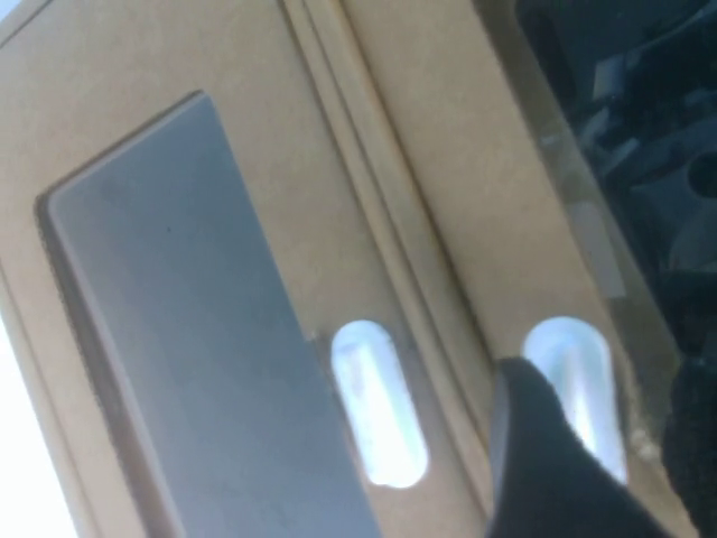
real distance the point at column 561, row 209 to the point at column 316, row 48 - 6.5 cm
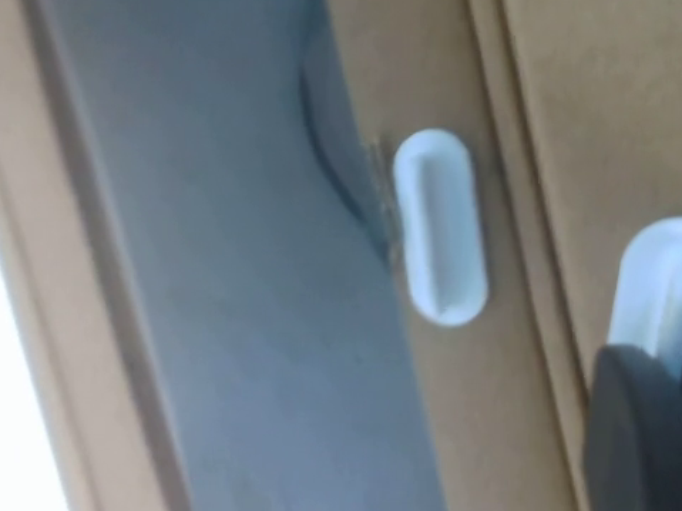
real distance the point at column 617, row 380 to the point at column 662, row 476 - 2.6 cm
